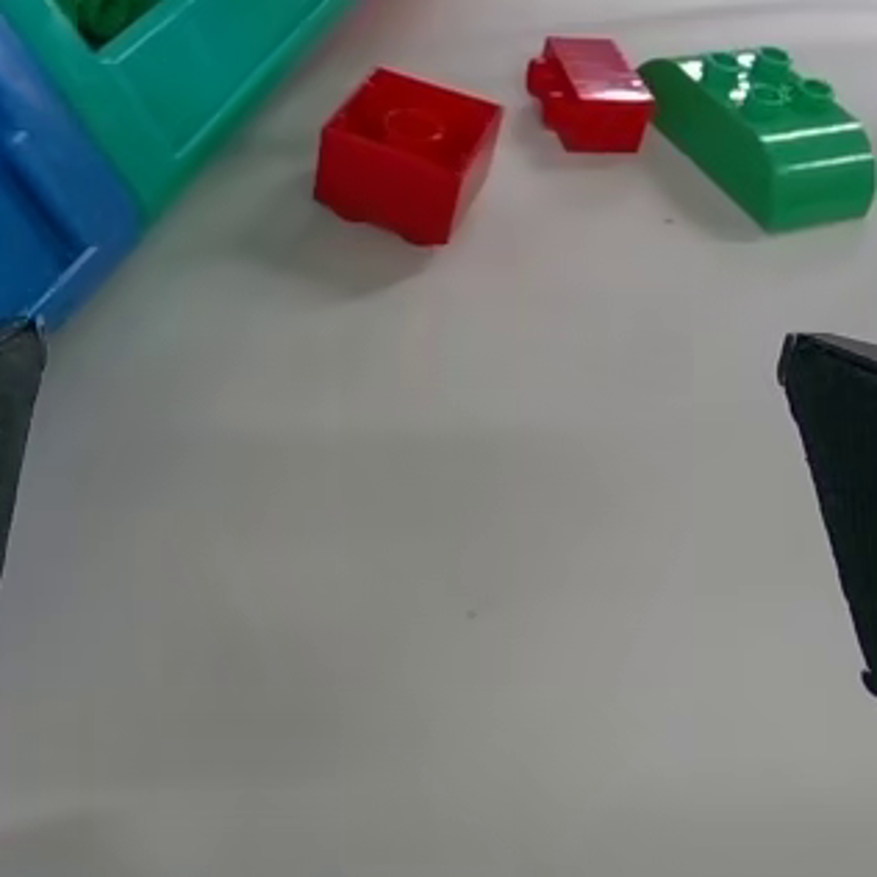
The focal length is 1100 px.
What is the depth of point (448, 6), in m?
0.323
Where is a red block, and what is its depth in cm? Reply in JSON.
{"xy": [409, 142], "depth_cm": 23.1}
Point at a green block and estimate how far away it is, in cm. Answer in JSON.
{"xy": [767, 129], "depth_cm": 25.9}
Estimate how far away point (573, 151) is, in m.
0.273
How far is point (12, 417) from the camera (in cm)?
9.4
